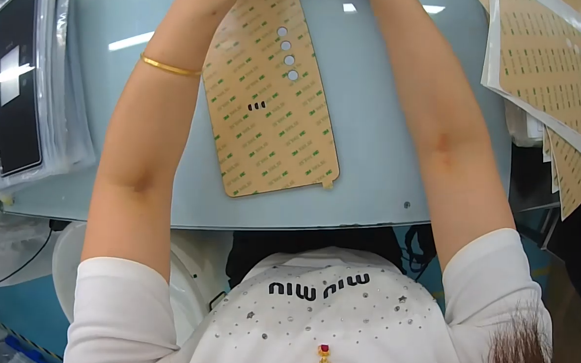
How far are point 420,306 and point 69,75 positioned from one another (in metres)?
0.483

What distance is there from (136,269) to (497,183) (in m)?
0.307

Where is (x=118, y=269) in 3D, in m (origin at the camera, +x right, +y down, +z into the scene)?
(-0.120, 0.065, 0.184)

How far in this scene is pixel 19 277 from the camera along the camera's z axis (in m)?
0.701

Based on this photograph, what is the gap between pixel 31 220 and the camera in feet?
2.342

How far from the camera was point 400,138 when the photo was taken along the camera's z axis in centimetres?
32.1

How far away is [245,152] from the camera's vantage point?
0.331 m

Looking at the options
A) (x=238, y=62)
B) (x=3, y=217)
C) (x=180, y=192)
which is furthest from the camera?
(x=3, y=217)

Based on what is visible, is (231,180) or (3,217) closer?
(231,180)

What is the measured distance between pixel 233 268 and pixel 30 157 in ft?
1.403

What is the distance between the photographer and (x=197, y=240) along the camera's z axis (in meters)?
0.802

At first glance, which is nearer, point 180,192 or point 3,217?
point 180,192

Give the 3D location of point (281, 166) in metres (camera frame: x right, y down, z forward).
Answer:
(-0.010, -0.016, 0.330)

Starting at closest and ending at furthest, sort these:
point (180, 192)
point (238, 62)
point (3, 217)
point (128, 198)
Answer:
point (128, 198), point (238, 62), point (180, 192), point (3, 217)

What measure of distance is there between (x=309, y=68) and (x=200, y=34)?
0.433 ft

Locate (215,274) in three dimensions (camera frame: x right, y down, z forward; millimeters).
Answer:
(-199, 260, 790)

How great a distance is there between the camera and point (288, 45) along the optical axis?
31.0 centimetres

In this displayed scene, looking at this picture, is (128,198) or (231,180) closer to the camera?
(128,198)

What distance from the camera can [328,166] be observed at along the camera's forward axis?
1.068 feet

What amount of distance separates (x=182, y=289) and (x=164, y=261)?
412mm

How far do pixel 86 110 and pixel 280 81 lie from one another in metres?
0.264

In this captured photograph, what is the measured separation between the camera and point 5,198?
1.257ft

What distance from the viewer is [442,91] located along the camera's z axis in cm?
24.6
